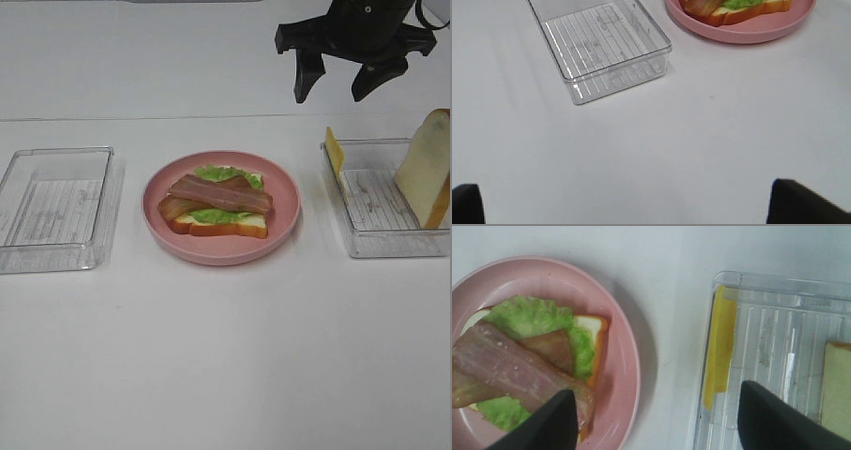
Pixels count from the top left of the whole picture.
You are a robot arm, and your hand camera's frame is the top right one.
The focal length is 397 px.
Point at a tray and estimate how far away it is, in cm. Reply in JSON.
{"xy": [598, 35], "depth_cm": 55.3}
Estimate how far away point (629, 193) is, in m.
0.39
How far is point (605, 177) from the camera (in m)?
0.41
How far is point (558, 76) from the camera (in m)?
0.51
